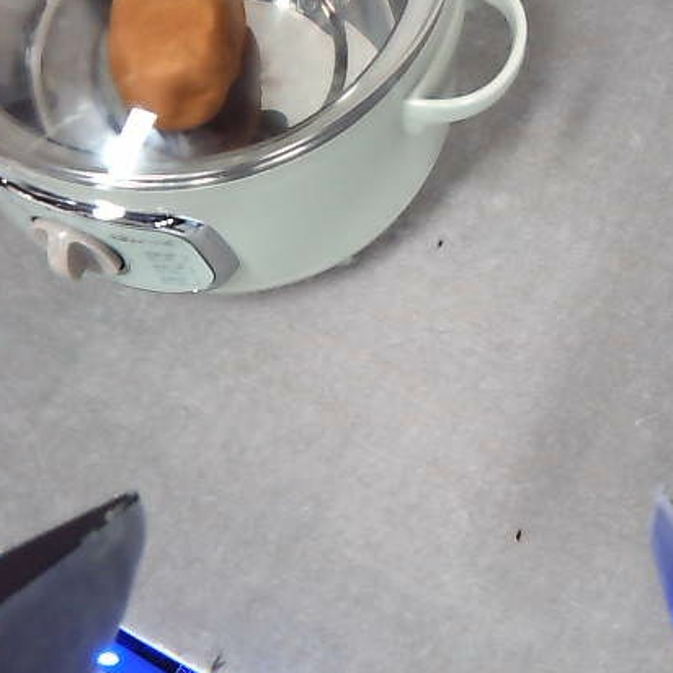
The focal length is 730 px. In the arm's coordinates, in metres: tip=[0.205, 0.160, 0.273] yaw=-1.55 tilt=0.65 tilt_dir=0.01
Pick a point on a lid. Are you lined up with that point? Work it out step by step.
Lid: at (10, 59)
Going straight down, the gripper lands at: (403, 573)
Offset right in the image ~ -0.193 m
Offset up in the image ~ 0.235 m
Image right, in the arm's axes = (cos(yaw), sin(yaw)) = (cos(-1.55), sin(-1.55)) = (0.021, -1.000)
Image up, in the arm's axes = (-sin(yaw), cos(yaw)) = (1.000, 0.021)
Move = offset right * image right + offset up * image up = -0.193 * (0.021, -1.000) + 0.235 * (1.000, 0.021) = (0.231, 0.198) m
Goal = tip + move = (0.205, 0.160) + (0.231, 0.198) = (0.436, 0.358) m
Length of the move = sqrt(0.231**2 + 0.198**2) = 0.304 m
Lined up (within 0.02 m)? 0.304 >= 0.02, so no
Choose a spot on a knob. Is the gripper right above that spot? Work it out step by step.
Knob: at (75, 252)
Going straight down, the gripper lands at: (403, 573)
Offset right in the image ~ -0.143 m
Offset up in the image ~ 0.130 m
Image right, in the arm's axes = (cos(yaw), sin(yaw)) = (cos(-1.55), sin(-1.55)) = (0.021, -1.000)
Image up, in the arm's axes = (-sin(yaw), cos(yaw)) = (1.000, 0.021)
Move = offset right * image right + offset up * image up = -0.143 * (0.021, -1.000) + 0.130 * (1.000, 0.021) = (0.127, 0.146) m
Goal = tip + move = (0.205, 0.160) + (0.127, 0.146) = (0.332, 0.306) m
Length of the move = sqrt(0.127**2 + 0.146**2) = 0.194 m
Lined up (within 0.02 m)? 0.194 >= 0.02, so no
